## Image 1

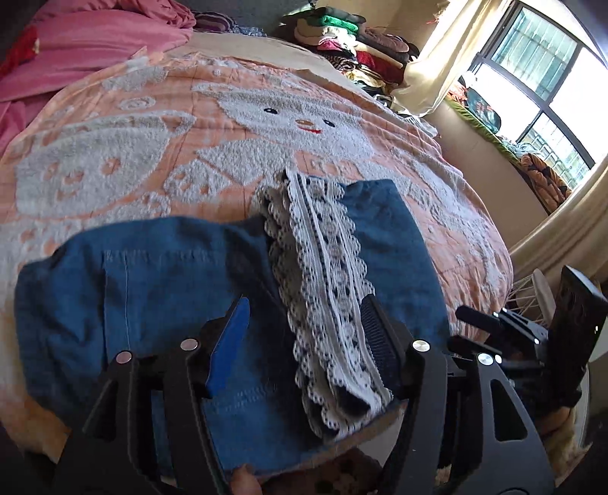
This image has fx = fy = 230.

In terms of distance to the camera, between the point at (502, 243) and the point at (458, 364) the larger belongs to the point at (502, 243).
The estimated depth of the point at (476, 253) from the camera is 33 cm.
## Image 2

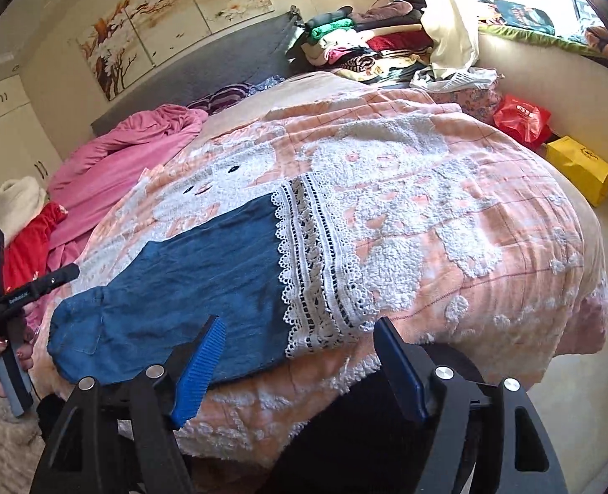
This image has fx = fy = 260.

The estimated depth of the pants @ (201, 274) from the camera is 27 cm.
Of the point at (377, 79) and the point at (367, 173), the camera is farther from the point at (377, 79).
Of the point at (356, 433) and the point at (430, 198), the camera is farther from the point at (430, 198).
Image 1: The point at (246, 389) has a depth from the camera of 12 cm.
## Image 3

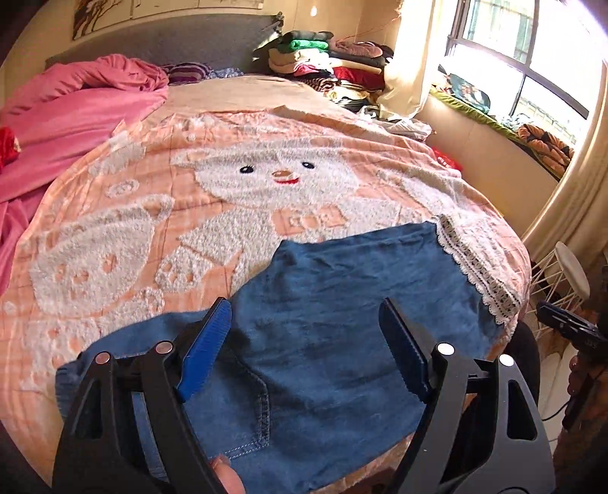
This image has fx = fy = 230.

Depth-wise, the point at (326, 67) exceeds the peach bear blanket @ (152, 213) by 112 cm.
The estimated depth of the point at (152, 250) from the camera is 24 cm.
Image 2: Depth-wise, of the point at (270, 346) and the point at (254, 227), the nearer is the point at (270, 346).
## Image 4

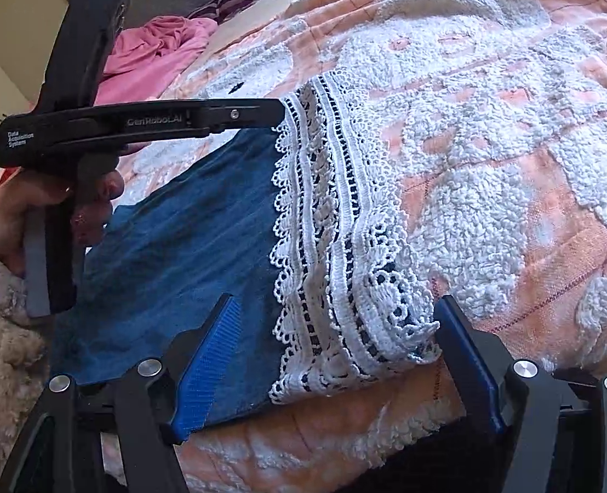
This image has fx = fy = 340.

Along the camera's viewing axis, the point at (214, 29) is 137 cm out.
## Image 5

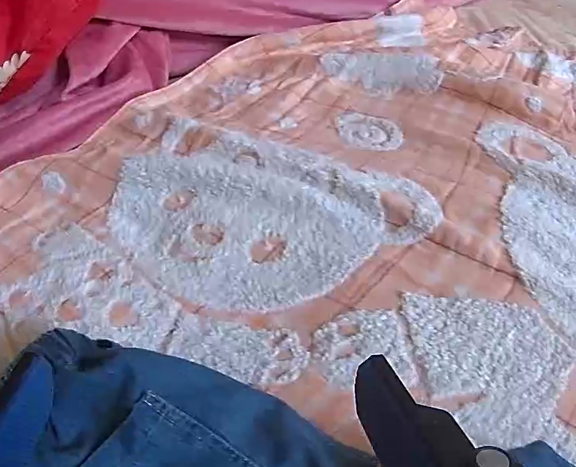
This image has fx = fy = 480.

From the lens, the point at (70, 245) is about 35 cm away.
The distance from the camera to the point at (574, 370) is 25 cm.
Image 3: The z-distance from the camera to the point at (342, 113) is 83 cm.
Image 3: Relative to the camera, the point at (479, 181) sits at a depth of 132 cm.
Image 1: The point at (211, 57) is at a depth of 49 cm.
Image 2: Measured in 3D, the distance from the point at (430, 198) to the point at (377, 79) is 158 cm.
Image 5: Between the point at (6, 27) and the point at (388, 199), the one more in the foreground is the point at (388, 199).
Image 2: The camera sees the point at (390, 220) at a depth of 23 cm.
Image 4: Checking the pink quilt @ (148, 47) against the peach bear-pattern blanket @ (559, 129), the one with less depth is the peach bear-pattern blanket.
